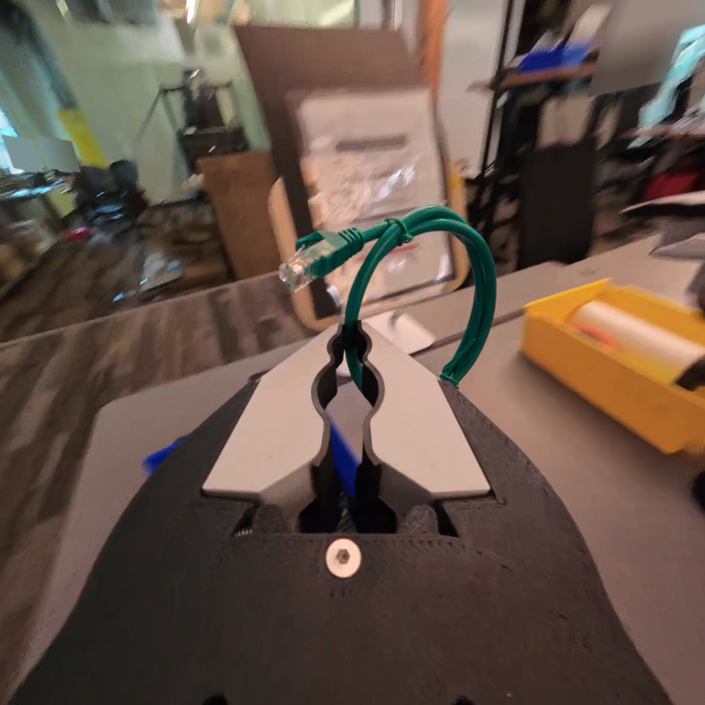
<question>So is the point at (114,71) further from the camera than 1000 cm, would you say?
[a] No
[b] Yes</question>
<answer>[a] No</answer>
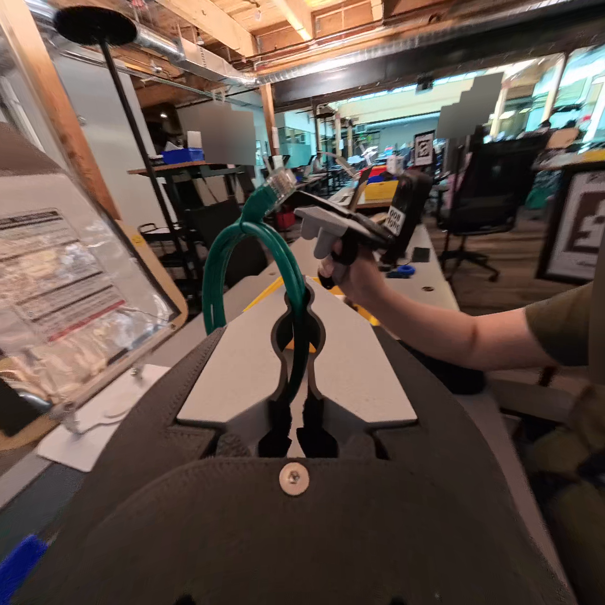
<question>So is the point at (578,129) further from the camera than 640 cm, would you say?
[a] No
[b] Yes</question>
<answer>[a] No</answer>
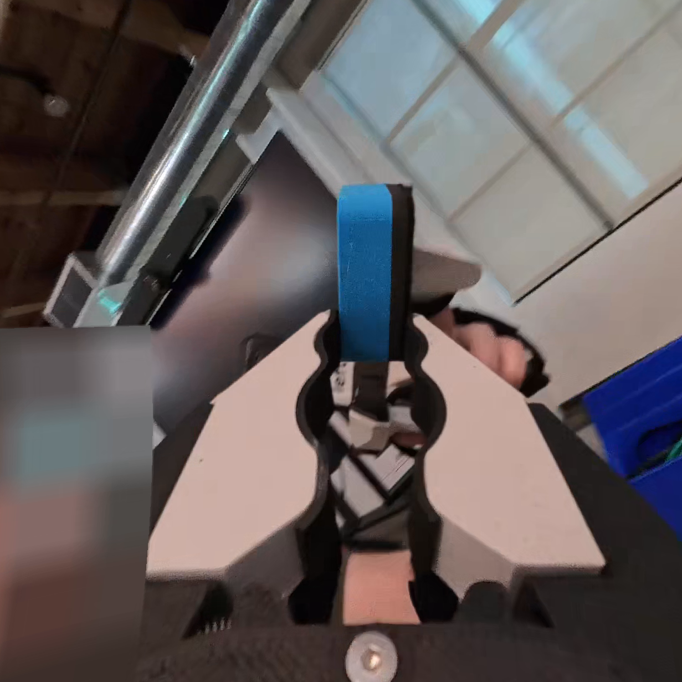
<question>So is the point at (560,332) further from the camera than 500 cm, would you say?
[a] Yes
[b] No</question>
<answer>[b] No</answer>
